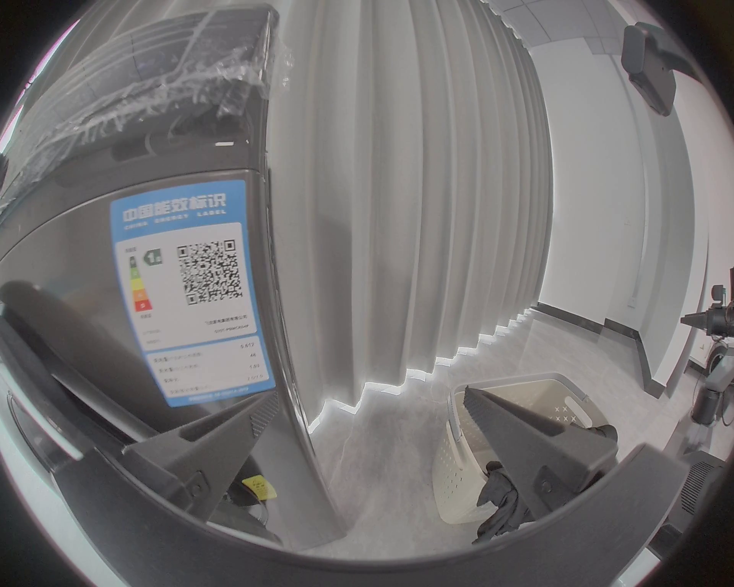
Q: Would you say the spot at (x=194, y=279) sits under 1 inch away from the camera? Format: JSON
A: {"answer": false}
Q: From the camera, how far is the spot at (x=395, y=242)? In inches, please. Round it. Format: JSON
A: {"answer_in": 26}
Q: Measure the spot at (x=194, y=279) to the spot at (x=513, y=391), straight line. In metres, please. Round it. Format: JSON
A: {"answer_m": 0.64}
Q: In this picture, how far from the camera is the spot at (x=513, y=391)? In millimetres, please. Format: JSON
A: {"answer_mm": 423}
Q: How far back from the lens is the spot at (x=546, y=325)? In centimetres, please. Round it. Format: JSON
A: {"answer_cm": 135}
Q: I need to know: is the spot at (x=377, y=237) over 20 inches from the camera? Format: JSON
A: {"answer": true}
